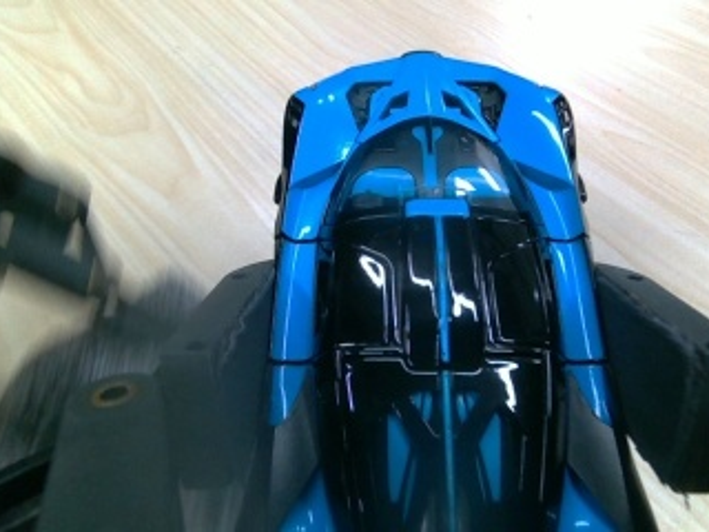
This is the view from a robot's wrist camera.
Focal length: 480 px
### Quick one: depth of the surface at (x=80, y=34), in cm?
The depth is 32.2 centimeters.

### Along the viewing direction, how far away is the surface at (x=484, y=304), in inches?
3.1 inches from the camera.

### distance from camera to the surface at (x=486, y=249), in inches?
3.2 inches from the camera.

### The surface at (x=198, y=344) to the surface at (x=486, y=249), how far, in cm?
Straight line: 4.8 centimeters.

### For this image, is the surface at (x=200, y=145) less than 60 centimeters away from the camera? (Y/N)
Y.

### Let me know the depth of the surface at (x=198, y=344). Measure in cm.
Roughly 6.6 centimeters.

